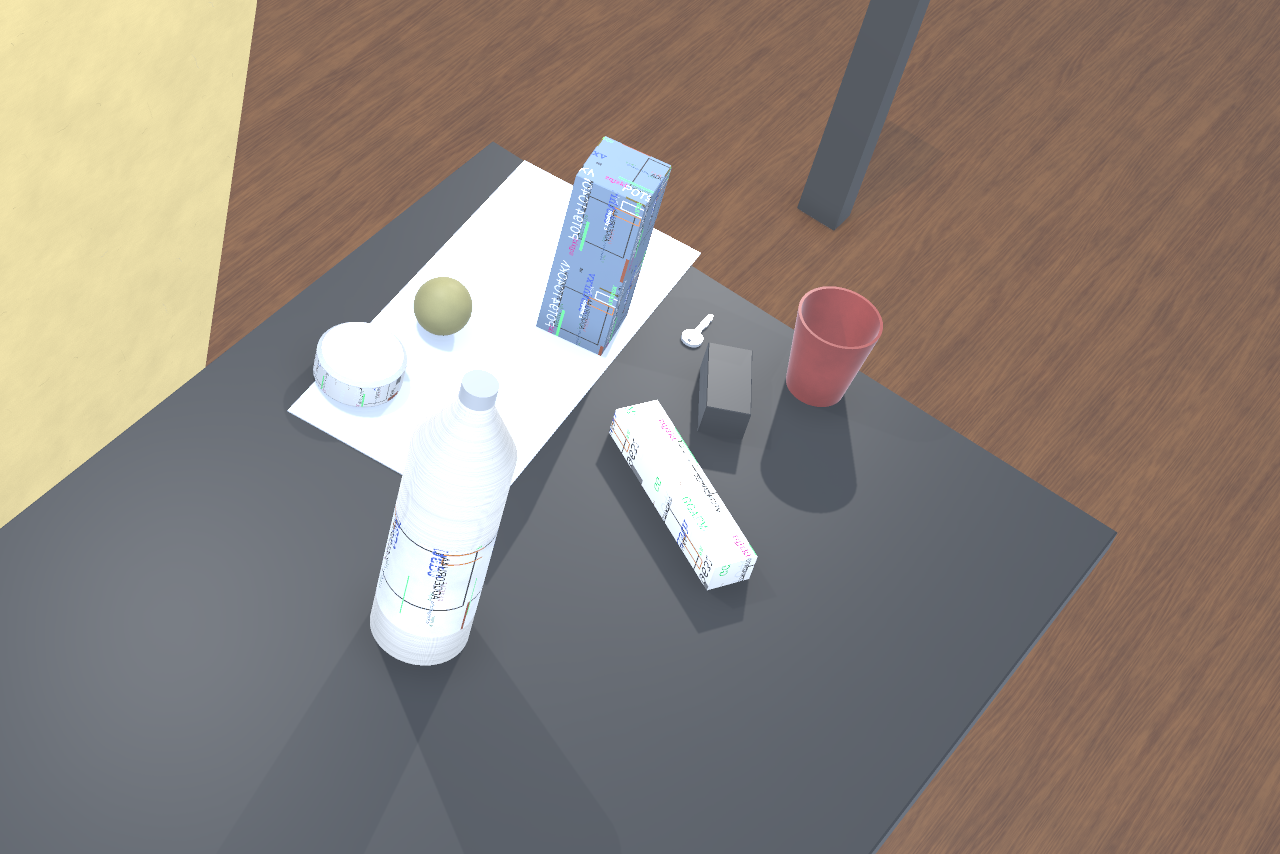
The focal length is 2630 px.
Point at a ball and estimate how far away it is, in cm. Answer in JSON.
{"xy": [442, 306], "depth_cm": 250.5}
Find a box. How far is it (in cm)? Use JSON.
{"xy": [682, 495], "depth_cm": 242.8}
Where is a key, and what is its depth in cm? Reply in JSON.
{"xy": [696, 335], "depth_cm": 262.0}
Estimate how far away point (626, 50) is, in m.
4.237
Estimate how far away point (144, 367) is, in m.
3.127
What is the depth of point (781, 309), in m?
3.903
